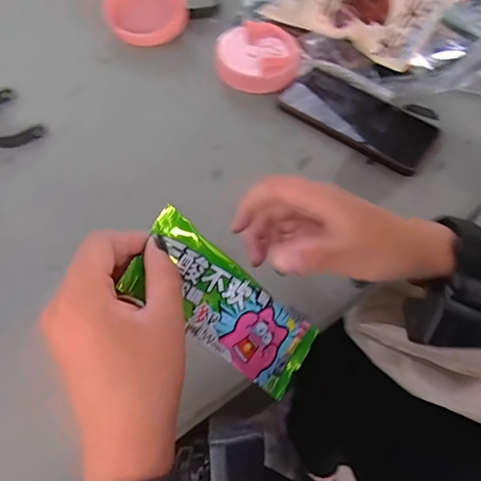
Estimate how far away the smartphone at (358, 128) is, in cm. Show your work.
Edge pixels: (290, 85), (426, 154)
True size across the line of sight ≈ 16.5 cm
Size in pixels = sqrt((426 - 290)^2 + (154 - 85)^2) = 153 px
Focal length ≈ 430 px
Distance = focal length * true size / size in pixels = 430 * 16.5 / 153 = 46.4 cm
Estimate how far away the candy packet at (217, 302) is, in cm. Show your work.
Edge pixels: (134, 256), (300, 367)
True size across the line of sight ≈ 13.1 cm
Size in pixels = sqrt((300 - 134)^2 + (367 - 256)^2) = 200 px
Distance = focal length * true size / size in pixels = 430 * 13.1 / 200 = 28.2 cm
